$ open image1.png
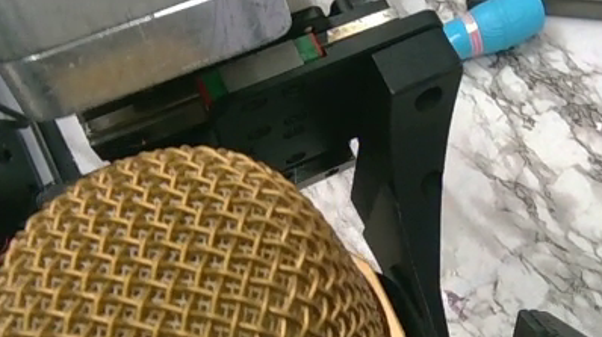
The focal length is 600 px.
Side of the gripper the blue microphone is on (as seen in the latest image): right
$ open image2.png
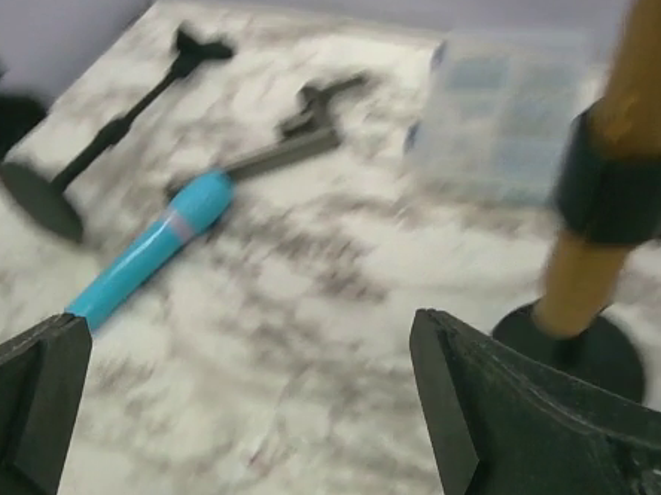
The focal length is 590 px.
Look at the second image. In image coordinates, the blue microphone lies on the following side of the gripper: left.
